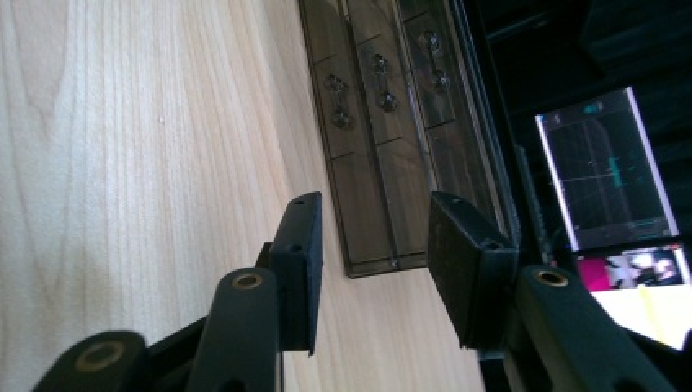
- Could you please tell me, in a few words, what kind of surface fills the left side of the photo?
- A pale wood-look surface
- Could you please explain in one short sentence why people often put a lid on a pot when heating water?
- A lid keeps heat in, so the water boils sooner.
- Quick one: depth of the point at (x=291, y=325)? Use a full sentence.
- The point at (x=291, y=325) has a depth from the camera of 7.5cm.
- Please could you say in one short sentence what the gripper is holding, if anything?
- The gripper isn't holding anything, as its jaws are open and empty.
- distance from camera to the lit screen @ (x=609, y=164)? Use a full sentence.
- Looking through the camera, the lit screen @ (x=609, y=164) is about 139.0cm away.
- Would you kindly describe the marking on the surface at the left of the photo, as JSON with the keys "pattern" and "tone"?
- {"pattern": "fine grain lines", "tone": "light"}
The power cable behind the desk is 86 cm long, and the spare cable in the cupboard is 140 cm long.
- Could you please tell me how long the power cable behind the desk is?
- 86 cm
